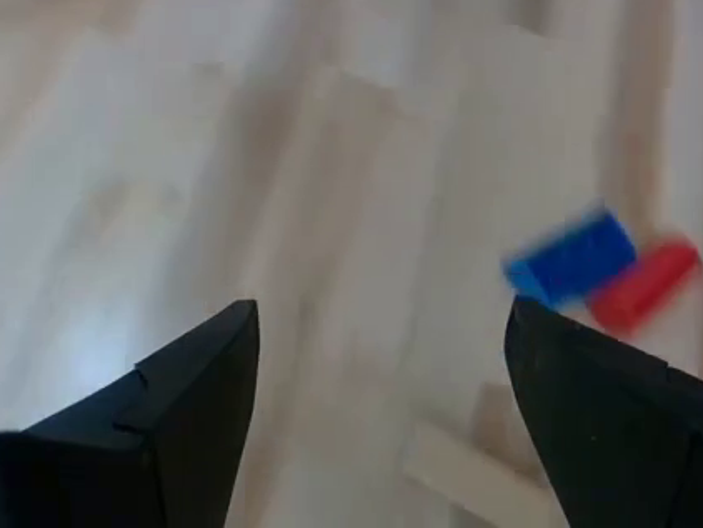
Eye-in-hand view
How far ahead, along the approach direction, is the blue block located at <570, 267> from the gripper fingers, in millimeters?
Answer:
Approximately 162 millimeters
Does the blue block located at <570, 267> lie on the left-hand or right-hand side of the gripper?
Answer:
Right
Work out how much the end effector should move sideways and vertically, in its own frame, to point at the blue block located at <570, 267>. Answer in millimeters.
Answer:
Right by 115 millimeters; down by 57 millimeters
